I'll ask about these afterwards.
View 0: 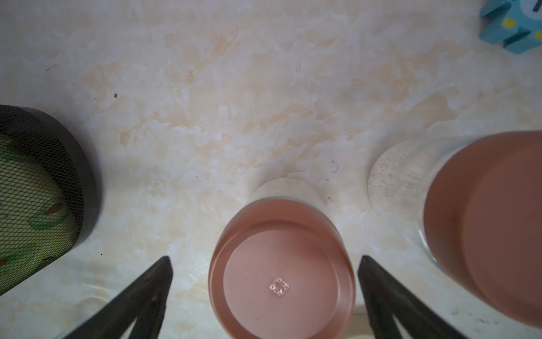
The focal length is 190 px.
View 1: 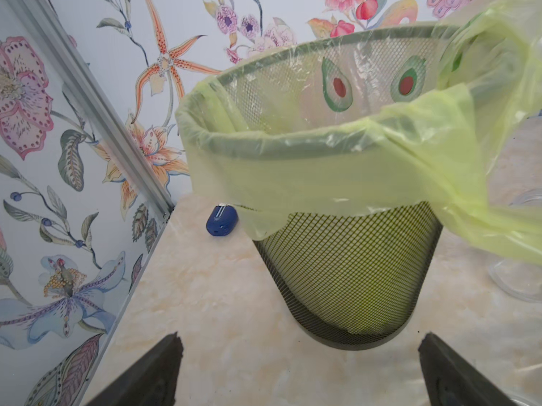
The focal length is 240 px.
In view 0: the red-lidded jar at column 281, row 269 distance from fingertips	9 millimetres
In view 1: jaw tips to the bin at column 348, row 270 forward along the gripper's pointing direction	87 millimetres
